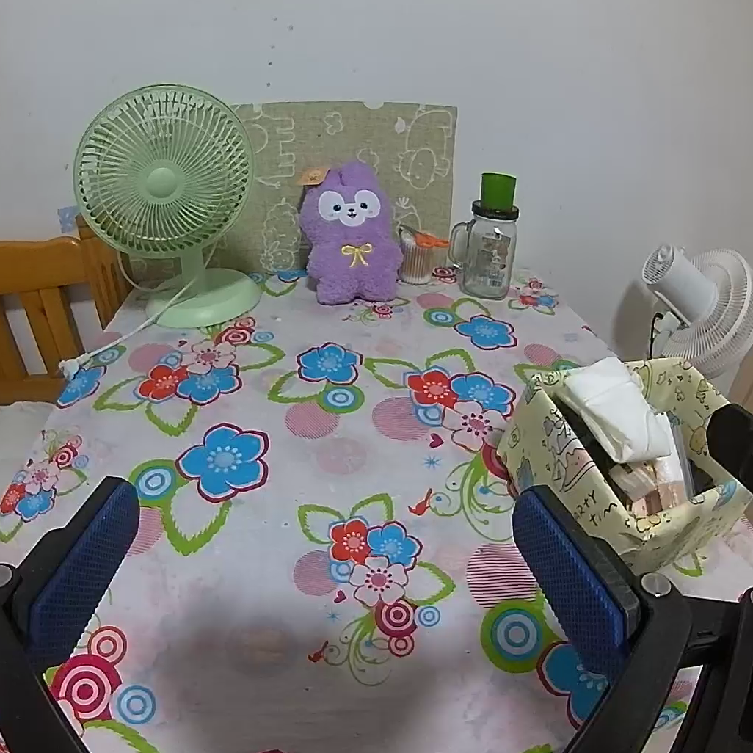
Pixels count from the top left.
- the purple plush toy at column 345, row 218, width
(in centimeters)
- Something like 12.1 cm.
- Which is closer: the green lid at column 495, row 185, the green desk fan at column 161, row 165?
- The green desk fan sits closer.
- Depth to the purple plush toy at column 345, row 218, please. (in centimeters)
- Roughly 62.3 cm from the viewpoint.
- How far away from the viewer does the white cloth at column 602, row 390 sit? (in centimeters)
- The depth is 28.3 cm.
